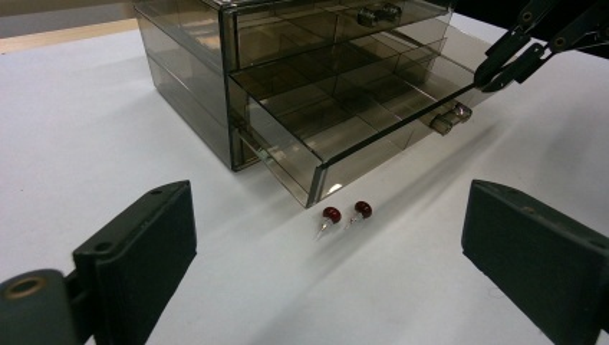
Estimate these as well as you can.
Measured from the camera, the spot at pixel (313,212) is 193 millimeters away.
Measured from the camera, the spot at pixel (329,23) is 192 millimeters away.
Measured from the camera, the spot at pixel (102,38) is 339 millimeters away.
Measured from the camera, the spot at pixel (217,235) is 175 millimeters away.
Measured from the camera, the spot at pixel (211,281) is 154 millimeters away.
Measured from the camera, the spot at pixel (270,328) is 141 millimeters away.
